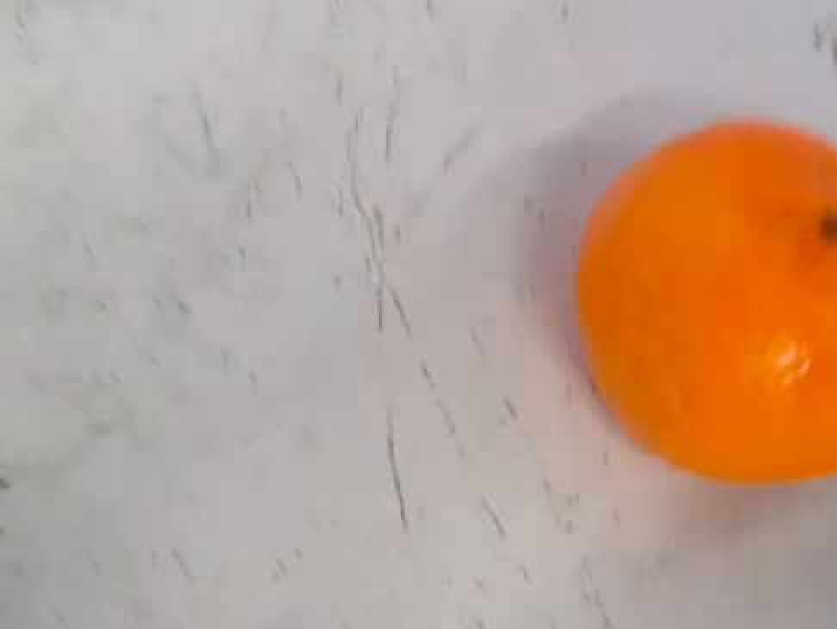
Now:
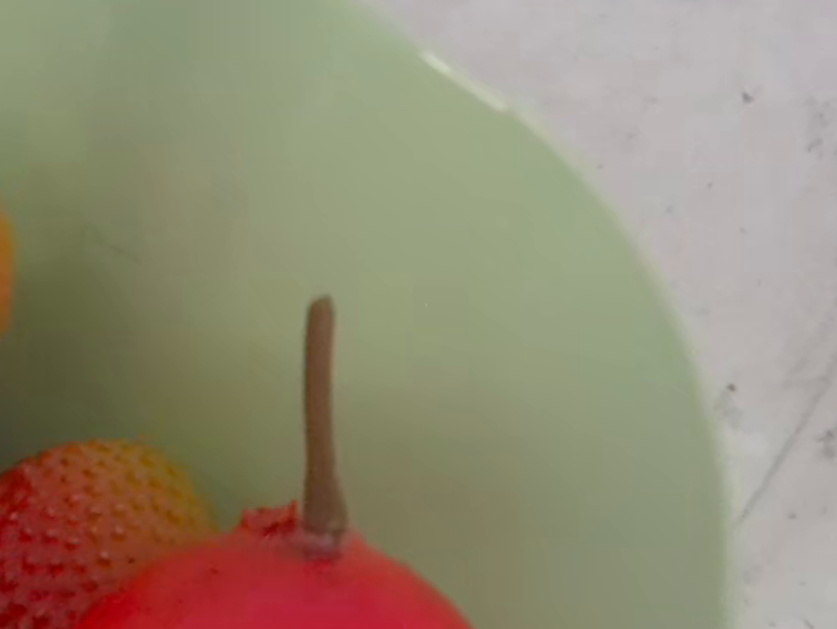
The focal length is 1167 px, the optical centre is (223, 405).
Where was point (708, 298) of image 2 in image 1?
out of view
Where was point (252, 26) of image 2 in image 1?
out of view
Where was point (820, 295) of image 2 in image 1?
out of view
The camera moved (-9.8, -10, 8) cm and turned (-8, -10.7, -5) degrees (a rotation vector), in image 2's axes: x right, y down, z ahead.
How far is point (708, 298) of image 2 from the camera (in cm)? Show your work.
Same point in image 1: out of view, so can't triangulate
Depth ≈ 16.5 cm
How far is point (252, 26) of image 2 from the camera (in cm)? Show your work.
Same point in image 1: out of view, so can't triangulate
Depth ≈ 11.5 cm
